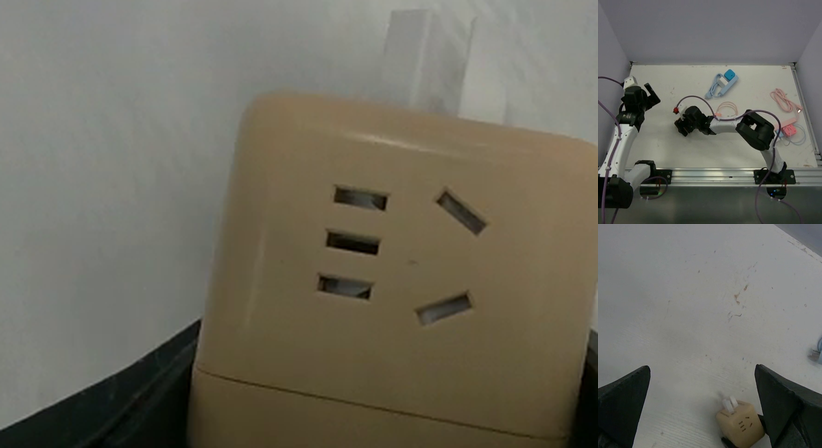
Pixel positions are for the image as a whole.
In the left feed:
Operator: distance gripper fingertips→the beige cube socket at (401, 304)? [centimetres] A rough figure will do.
Robot: about 5 centimetres
